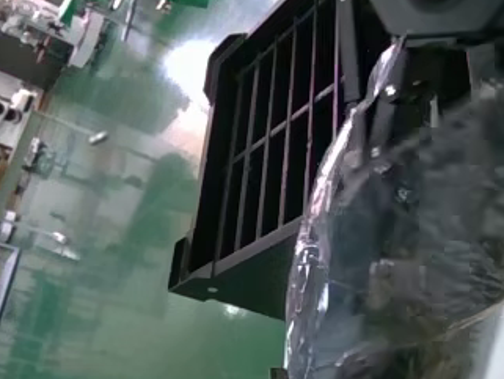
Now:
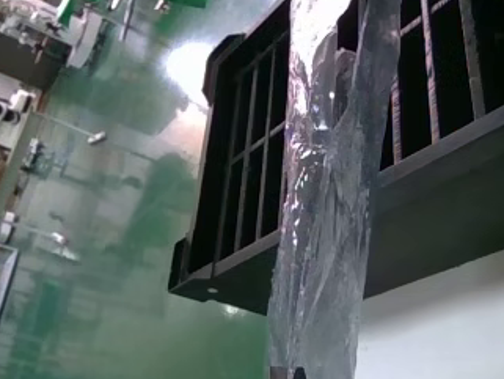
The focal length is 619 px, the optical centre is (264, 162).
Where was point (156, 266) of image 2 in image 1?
[156, 265]
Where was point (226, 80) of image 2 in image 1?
[228, 80]
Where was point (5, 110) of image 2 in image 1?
[7, 110]
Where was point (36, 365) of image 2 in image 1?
[37, 364]
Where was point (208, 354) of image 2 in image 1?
[208, 354]
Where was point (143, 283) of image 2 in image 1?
[144, 283]
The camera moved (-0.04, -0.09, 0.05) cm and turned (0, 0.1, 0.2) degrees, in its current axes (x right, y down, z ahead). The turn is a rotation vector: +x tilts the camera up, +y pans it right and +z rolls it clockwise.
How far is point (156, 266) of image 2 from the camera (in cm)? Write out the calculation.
Match in image 1: (156, 265)
Lens distortion: small
Corrected for the turn = (156, 265) rotated by (0, -0.1, -0.2) degrees = (155, 265)
Shift in x = 155 - 156 = -1 px, too small to triangulate
Depth ~ 336.2 cm
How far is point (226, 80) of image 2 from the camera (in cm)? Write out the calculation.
Match in image 1: (228, 80)
Lens distortion: small
Corrected for the turn = (228, 80) rotated by (0, -0.1, -0.2) degrees = (227, 80)
Shift in x = 227 - 226 = 1 px, too small to triangulate
Depth ~ 78.3 cm
